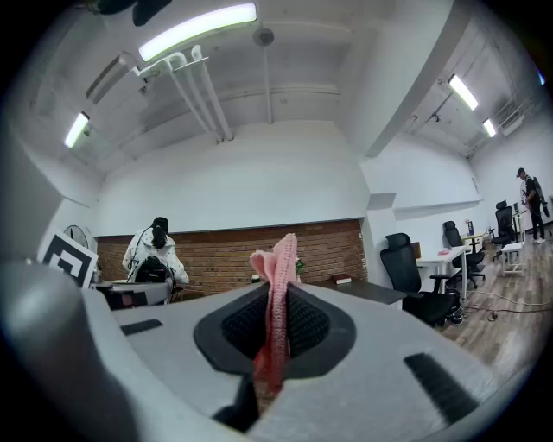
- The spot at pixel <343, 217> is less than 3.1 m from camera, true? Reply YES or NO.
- YES
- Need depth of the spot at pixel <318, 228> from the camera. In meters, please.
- about 1.50 m
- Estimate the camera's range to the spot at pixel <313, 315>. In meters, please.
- about 0.06 m
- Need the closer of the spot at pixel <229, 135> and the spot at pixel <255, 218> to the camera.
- the spot at pixel <255, 218>
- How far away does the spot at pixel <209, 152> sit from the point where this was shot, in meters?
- about 1.68 m
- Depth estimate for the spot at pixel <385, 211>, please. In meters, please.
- about 1.32 m
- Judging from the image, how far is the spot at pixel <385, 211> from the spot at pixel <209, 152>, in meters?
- about 2.52 m
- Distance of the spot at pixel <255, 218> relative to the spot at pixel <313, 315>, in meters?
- about 1.37 m
